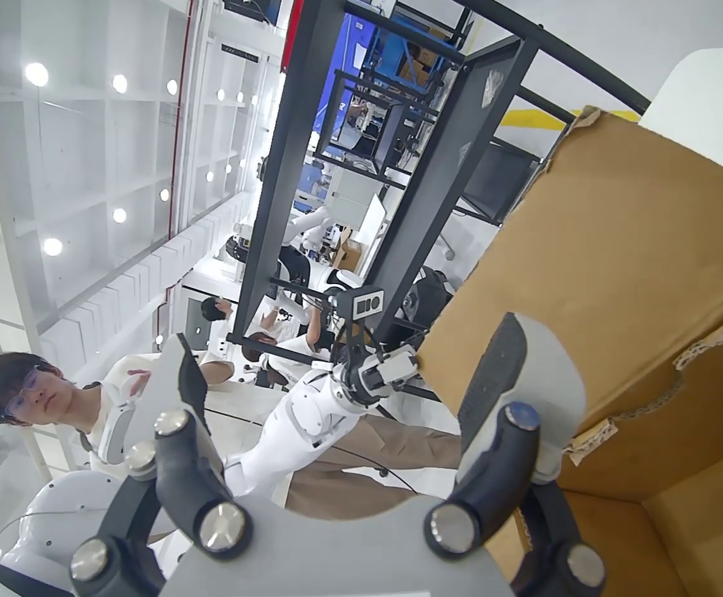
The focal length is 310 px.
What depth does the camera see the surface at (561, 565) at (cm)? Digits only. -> 6.2
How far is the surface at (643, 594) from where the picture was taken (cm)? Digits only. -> 19.4
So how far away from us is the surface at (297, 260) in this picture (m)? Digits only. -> 1.420
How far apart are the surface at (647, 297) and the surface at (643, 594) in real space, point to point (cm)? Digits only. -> 21.4
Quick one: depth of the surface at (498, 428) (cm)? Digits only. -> 7.0
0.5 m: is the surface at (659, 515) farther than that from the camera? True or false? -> false
